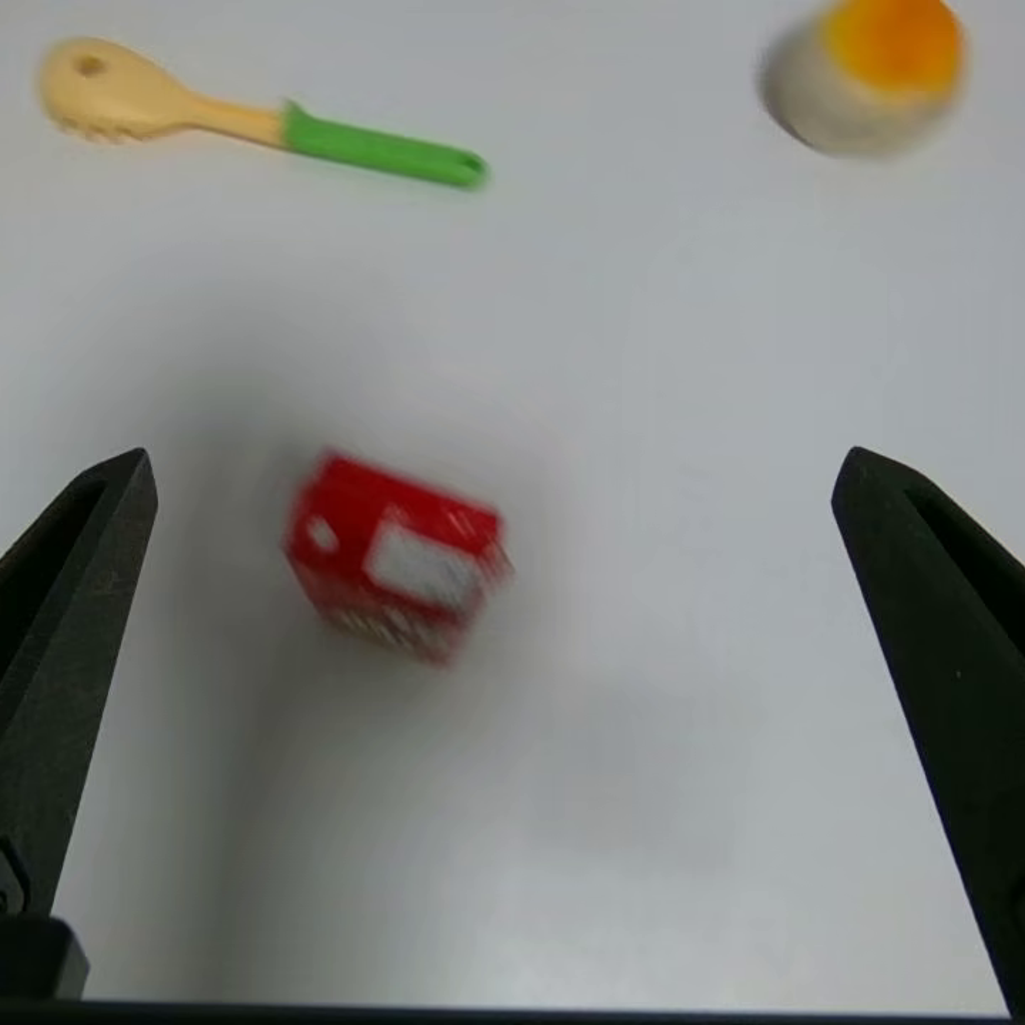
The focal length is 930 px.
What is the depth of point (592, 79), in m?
0.381
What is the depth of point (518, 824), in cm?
29.5
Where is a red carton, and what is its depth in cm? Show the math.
Pixel: (395, 550)
Endpoints: (290, 519), (486, 595)
Apparent size = sqrt((486 - 290)^2 + (595 - 519)^2) = 210 px
Real size ≈ 5.2 cm
Distance from the camera = focal length * real size / apparent size = 930 * 5.2 / 210 = 23.0 cm
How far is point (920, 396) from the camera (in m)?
0.342
